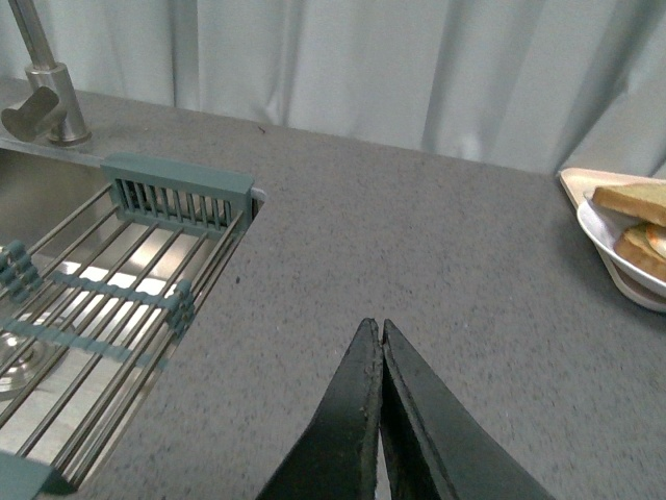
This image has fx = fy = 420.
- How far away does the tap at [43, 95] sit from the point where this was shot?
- Looks like 47.6 cm.
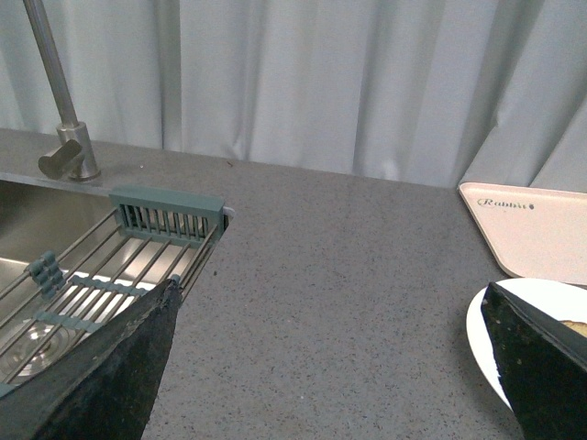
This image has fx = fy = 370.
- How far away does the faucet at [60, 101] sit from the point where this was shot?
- Looks like 55.4 cm.
